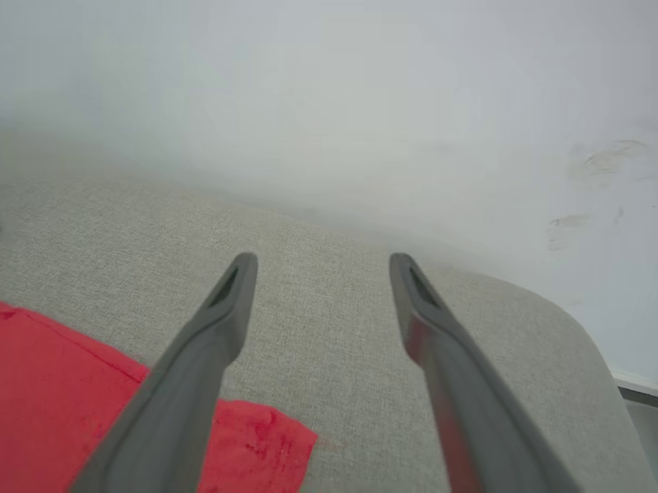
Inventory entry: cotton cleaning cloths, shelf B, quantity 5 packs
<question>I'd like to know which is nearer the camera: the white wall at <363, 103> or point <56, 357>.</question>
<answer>point <56, 357></answer>
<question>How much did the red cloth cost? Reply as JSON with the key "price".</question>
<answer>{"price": "can't tell from the photo"}</answer>
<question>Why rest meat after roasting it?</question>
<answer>Resting lets the juices settle so the meat stays moist when cut.</answer>
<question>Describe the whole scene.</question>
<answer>A red cloth lies at the lower left of a grey surface with a rounded corner. Two dark gripper fingers reach in from the bottom of the view. Behind the surface is a plain white wall with some scuff marks on the right.</answer>
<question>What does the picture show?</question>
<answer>It shows a gripper's two fingers over a grey surface with a red cloth on it, next to a white wall.</answer>
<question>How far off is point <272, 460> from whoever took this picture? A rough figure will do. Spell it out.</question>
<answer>twenty centimetres</answer>
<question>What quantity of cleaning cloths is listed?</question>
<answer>5 packs</answer>
